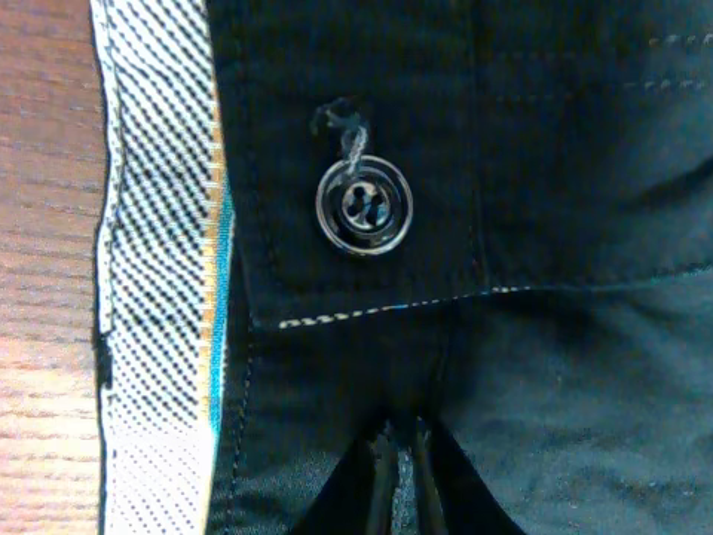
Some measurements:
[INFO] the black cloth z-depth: 96 mm.
